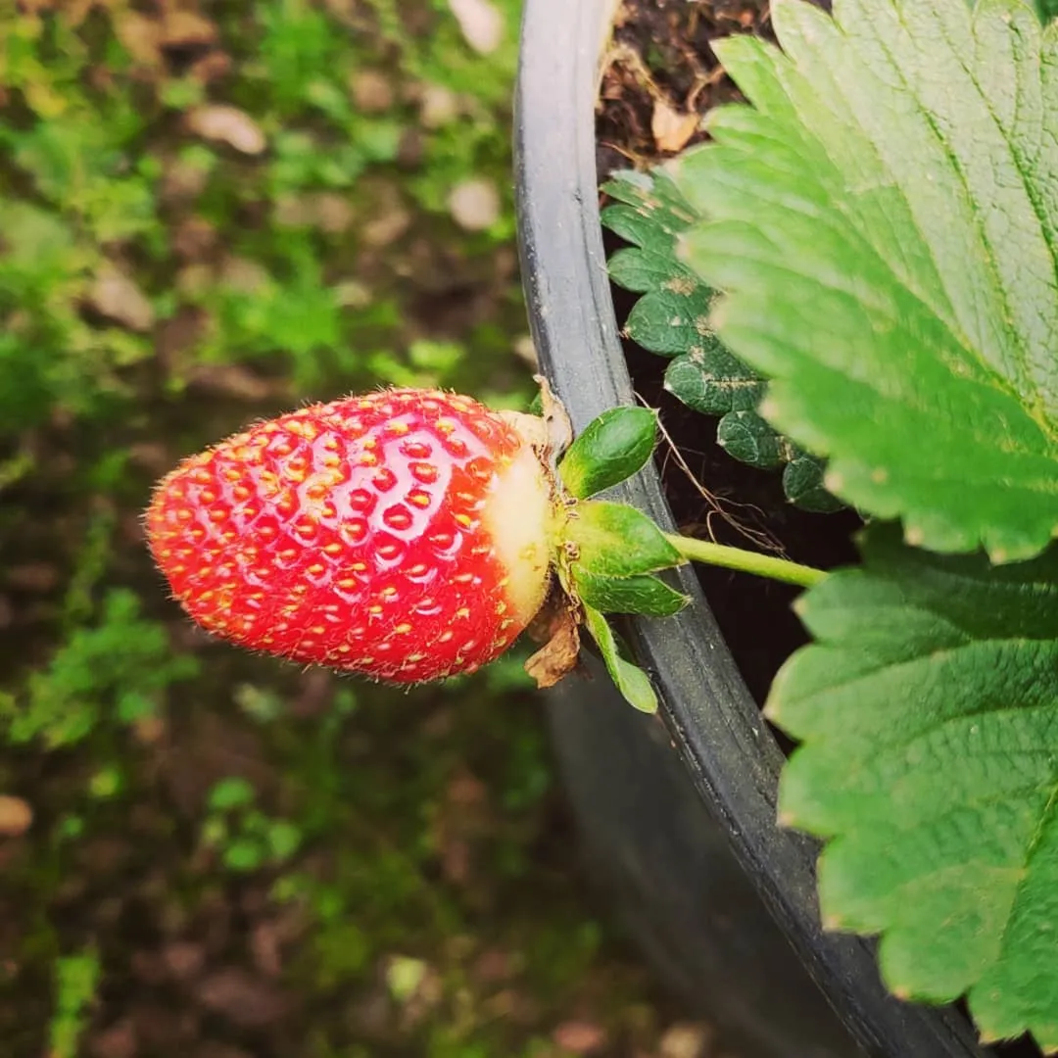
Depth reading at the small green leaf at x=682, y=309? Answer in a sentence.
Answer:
I'd estimate 171 millimeters.
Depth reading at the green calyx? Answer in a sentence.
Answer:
I'd estimate 156 millimeters.
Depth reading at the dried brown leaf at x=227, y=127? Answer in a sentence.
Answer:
I'd estimate 310 millimeters.
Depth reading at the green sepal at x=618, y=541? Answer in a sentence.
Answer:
I'd estimate 157 millimeters.
